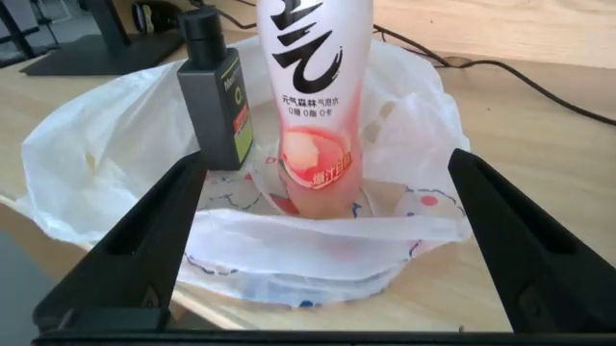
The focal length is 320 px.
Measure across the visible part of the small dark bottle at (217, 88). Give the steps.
Real size ≈ 5.4 cm
Edges: (183, 95), (244, 83)
Apparent size = sqrt((244 - 183)^2 + (95 - 83)^2) = 62 px
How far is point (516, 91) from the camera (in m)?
0.352
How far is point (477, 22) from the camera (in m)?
0.427
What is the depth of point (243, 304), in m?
0.212
